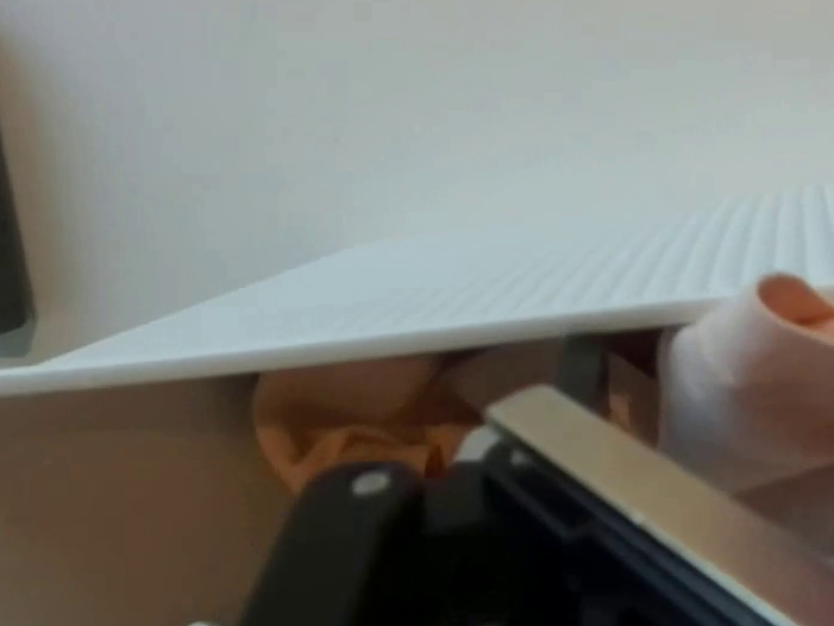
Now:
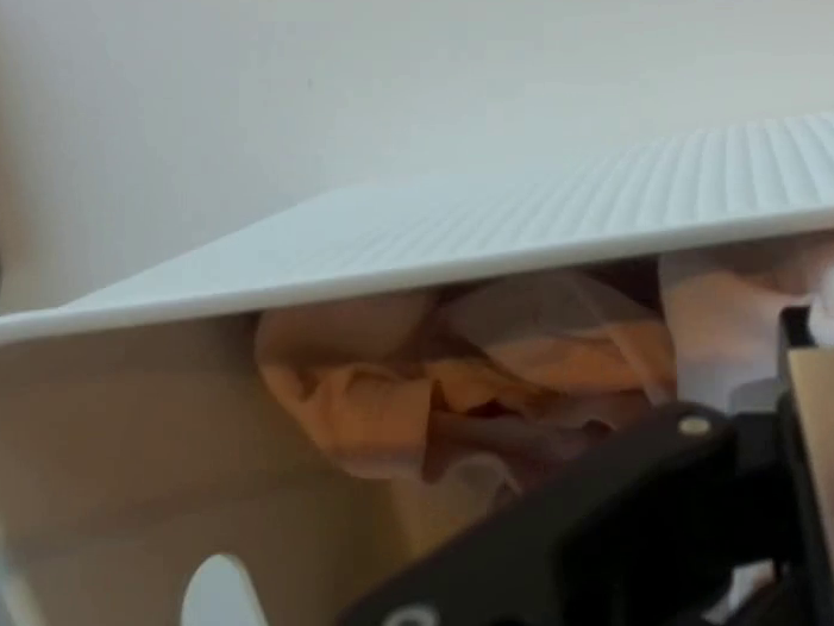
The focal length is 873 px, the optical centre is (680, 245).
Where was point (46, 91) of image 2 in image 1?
[88, 143]
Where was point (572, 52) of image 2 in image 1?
[592, 115]
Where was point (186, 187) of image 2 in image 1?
[212, 239]
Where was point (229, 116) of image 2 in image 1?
[256, 171]
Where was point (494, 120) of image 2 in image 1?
[512, 181]
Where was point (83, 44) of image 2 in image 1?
[124, 99]
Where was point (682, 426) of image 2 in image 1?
on the gripper
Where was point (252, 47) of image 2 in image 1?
[281, 104]
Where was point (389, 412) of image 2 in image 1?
hidden
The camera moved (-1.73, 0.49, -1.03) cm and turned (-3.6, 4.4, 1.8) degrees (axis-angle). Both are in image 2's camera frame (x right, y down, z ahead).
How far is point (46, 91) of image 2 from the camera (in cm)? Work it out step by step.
In image 1: (88, 143)
Lens distortion: small
Corrected for the turn = (88, 143) rotated by (3.6, -4.4, -1.8) degrees = (-26, 100)
Disparity in x = -26 - 46 = -72 px
Pixels from centre = -26 - 680 = -706 px
Depth = (focal length * move right - pixels from centre * move ahead) / disparity = (873 * (-1.73) - (-706) * (-1.03)) / (-72) = (-1510.29 - 727.18) / (-72) = -2237.47 / (-72) = 31.1 cm
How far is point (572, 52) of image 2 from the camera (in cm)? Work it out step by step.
In image 1: (592, 115)
Lens distortion: small
Corrected for the turn = (592, 115) rotated by (3.6, -4.4, -1.8) degrees = (517, 61)
Disparity in x = 517 - 572 = -55 px
Pixels from centre = 517 - 680 = -163 px
Depth = (focal length * move right - pixels from centre * move ahead) / disparity = (873 * (-1.73) - (-163) * (-1.03)) / (-55) = (-1510.29 - 167.89) / (-55) = -1678.18 / (-55) = 30.5 cm
